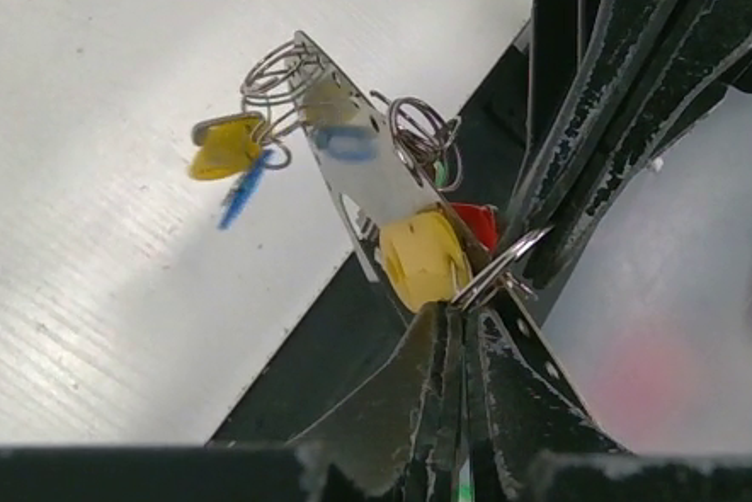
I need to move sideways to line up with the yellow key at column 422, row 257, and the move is 7mm left.
